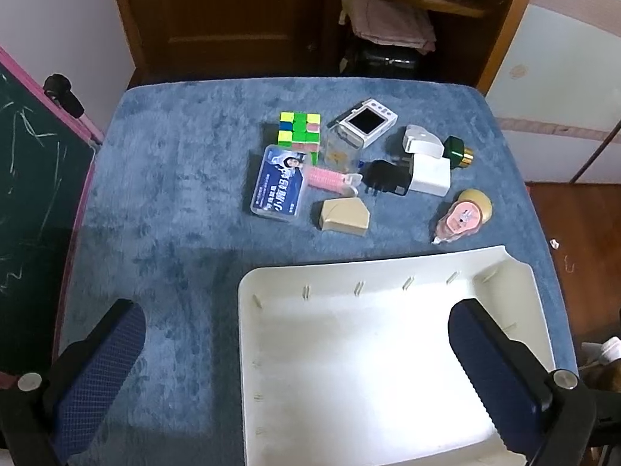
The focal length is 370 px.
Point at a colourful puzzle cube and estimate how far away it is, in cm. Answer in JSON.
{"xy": [300, 131], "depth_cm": 46.4}
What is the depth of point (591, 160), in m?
1.16
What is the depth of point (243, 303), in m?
0.32
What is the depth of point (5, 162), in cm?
44.2
